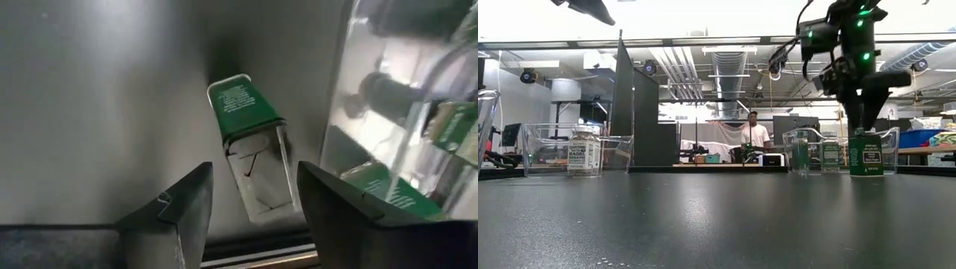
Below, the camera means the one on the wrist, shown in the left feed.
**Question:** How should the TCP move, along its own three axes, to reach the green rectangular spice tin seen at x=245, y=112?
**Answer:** The move is 7 mm left, 23 mm up and 20 mm forward.

